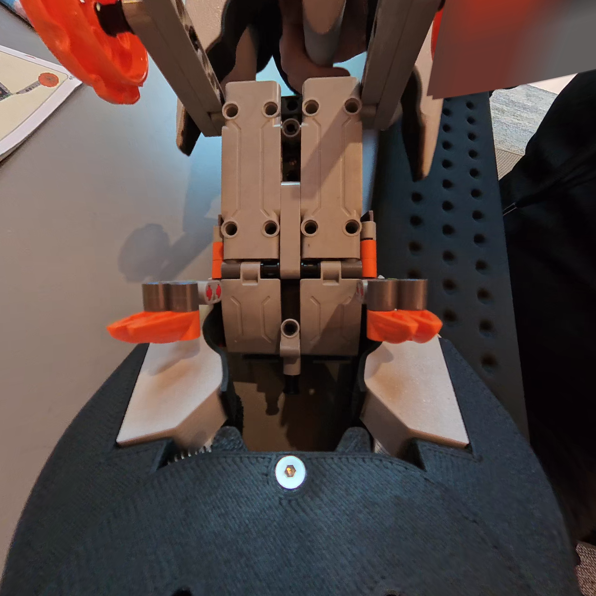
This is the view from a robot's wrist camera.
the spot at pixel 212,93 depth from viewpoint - 9.5 cm
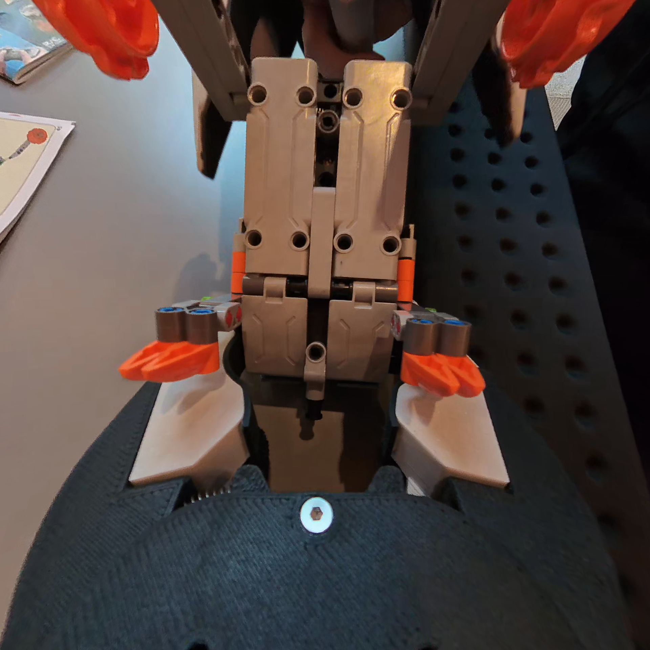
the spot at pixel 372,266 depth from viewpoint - 9.6 cm
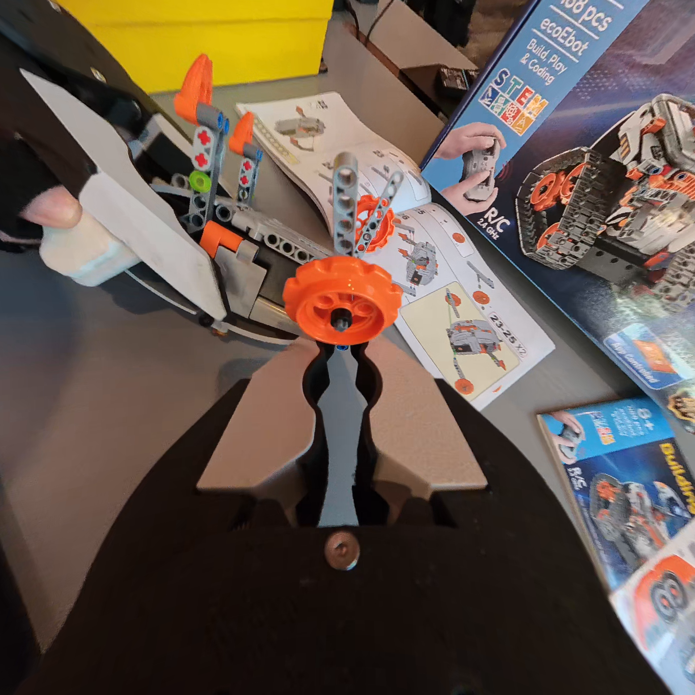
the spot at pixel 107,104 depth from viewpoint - 13.9 cm
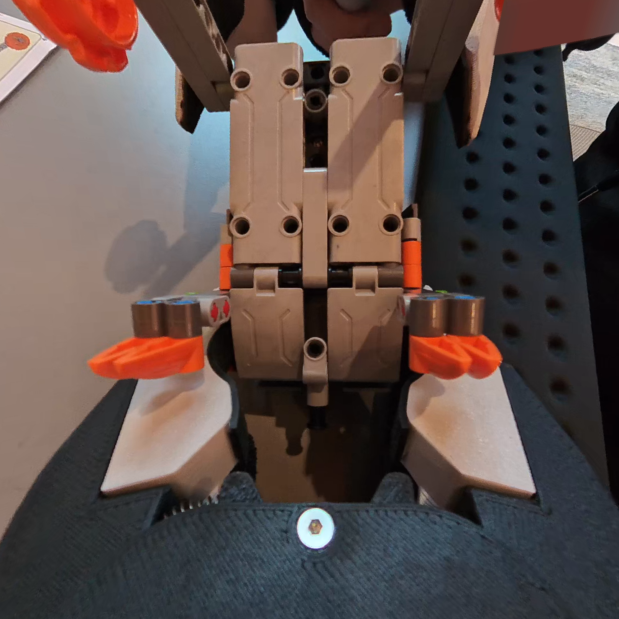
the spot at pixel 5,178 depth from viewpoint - 16.9 cm
